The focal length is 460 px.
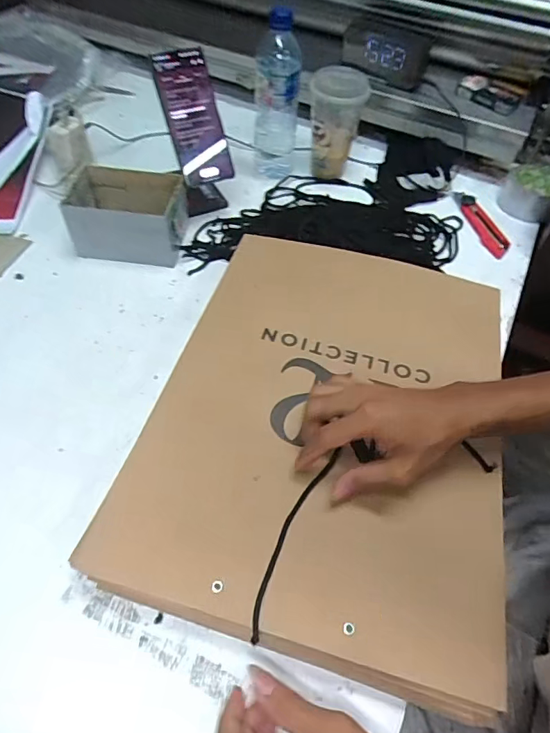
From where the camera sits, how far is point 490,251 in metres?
0.696

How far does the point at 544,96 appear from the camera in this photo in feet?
2.449

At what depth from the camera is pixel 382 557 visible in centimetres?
37.7

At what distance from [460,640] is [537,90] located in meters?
0.825

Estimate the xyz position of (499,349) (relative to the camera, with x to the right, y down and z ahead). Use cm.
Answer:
(29.1, -2.2, 59.5)

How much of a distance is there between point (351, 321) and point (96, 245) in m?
0.358

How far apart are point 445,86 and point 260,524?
0.785m

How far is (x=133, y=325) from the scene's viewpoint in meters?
0.577

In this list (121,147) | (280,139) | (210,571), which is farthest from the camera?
(121,147)

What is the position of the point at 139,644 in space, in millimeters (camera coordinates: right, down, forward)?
(-110, 226, 374)

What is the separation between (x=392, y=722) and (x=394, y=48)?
36.57 inches

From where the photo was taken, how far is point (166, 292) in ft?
2.000

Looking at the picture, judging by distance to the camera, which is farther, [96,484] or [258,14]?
[258,14]

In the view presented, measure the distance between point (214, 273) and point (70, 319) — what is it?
0.197m

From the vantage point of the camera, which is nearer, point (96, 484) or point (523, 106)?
point (96, 484)

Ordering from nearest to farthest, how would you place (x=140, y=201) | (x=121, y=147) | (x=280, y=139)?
(x=140, y=201) < (x=280, y=139) < (x=121, y=147)

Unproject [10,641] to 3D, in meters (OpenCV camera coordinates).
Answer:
(-0.214, 0.222, 0.372)

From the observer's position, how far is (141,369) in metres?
0.535

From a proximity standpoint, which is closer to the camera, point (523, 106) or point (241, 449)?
point (241, 449)

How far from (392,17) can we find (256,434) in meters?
0.791

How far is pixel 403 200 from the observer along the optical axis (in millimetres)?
755

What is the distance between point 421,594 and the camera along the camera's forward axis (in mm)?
358

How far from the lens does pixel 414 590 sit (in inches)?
14.15
